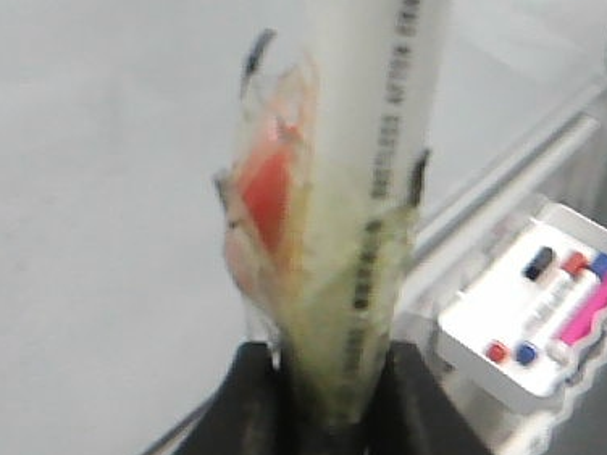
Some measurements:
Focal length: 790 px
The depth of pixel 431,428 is 3.5 inches.
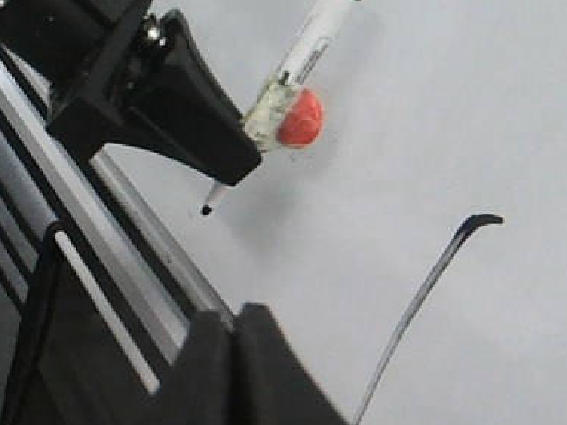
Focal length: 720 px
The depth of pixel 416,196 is 12.6 inches.
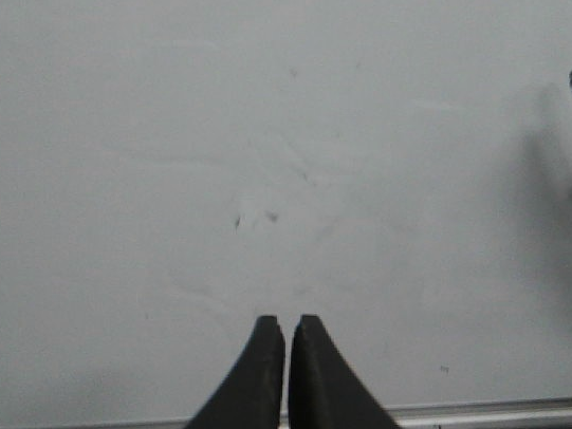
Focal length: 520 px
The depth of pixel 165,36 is 8.9 inches.
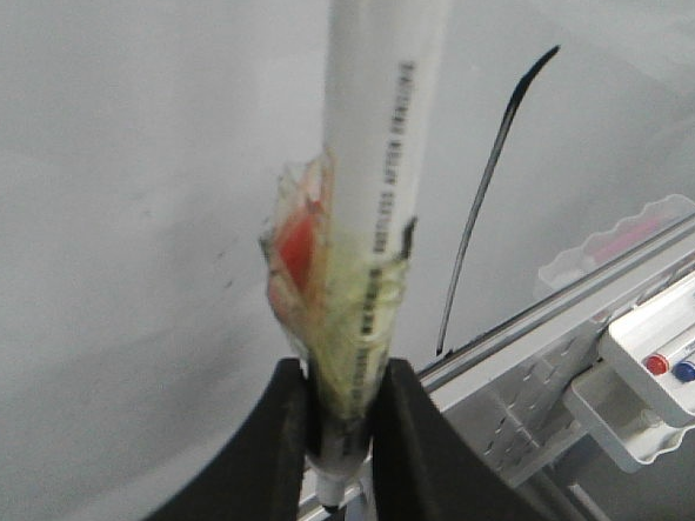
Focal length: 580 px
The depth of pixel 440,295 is 9.1 inches.
